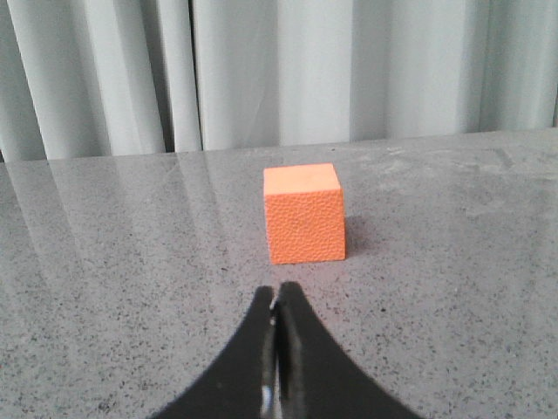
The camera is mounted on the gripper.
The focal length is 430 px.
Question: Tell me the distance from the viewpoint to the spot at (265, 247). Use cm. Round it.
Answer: About 37 cm.

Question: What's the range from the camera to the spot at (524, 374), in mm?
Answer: The camera is 218 mm from the spot at (524, 374).

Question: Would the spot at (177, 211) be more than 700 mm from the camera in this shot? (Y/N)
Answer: N.

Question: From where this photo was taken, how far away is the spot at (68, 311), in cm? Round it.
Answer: I'd say 30 cm.

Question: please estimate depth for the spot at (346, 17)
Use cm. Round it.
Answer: Estimated at 59 cm.

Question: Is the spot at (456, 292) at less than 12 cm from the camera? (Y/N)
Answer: N.

